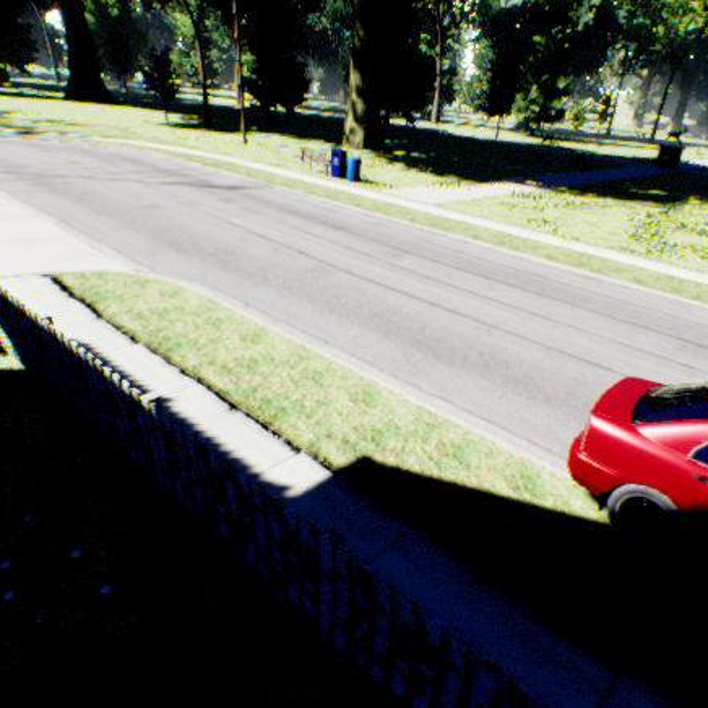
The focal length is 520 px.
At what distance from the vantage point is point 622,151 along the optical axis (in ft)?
196

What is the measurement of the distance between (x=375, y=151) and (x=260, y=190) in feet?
62.3

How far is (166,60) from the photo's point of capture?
1673 inches

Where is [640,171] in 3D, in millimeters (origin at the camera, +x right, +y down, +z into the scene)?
(23258, -14691, 41136)

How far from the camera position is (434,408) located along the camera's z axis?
7348 mm

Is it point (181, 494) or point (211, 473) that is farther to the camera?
point (181, 494)

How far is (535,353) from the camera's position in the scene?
30.8 ft

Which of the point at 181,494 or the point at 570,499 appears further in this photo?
the point at 570,499

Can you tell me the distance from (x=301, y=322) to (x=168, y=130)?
35.6 meters

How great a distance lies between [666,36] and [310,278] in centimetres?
8880

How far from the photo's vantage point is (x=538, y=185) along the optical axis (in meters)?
29.2

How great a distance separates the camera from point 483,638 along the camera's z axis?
4.07 m

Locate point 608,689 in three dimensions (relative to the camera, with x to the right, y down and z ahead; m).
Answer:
(1.99, 2.63, 3.65)

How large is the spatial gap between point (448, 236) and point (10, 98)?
5567 cm

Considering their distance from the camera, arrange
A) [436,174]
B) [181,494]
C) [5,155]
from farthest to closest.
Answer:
[436,174] > [5,155] > [181,494]

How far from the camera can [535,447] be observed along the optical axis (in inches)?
265

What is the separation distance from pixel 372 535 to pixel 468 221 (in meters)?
15.8

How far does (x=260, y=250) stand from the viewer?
1435 cm

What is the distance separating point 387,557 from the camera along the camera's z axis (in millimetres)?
4863

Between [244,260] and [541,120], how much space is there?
2601 inches

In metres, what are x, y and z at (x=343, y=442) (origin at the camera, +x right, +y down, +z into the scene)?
(-0.11, 1.14, 6.55)

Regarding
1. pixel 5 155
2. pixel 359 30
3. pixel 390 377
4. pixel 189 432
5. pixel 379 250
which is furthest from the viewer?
pixel 359 30
